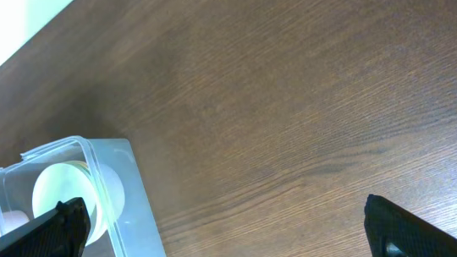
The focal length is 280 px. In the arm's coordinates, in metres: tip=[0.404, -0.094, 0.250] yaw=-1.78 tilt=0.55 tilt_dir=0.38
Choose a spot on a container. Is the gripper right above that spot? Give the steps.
Container: at (129, 244)
Spot straight below the gripper: (289, 145)
Error right in the image: about -0.185 m
Error up in the image: about -0.124 m
Image right, in the arm's axes = (cos(yaw), sin(yaw)) = (cos(-1.78), sin(-1.78)) = (-0.208, -0.978)
Image up, in the arm's axes = (-sin(yaw), cos(yaw)) = (0.978, -0.208)
Move = error right * image right + error up * image up = -0.185 * (-0.208, -0.978) + (-0.124) * (0.978, -0.208) = (-0.083, 0.207) m
New position = tip + move = (0.404, -0.094) + (-0.083, 0.207) = (0.321, 0.113) m
Distance to move = sqrt((-0.083)^2 + 0.207^2) = 0.223 m
Lined up (within 0.02 m)? 0.223 >= 0.02, so no
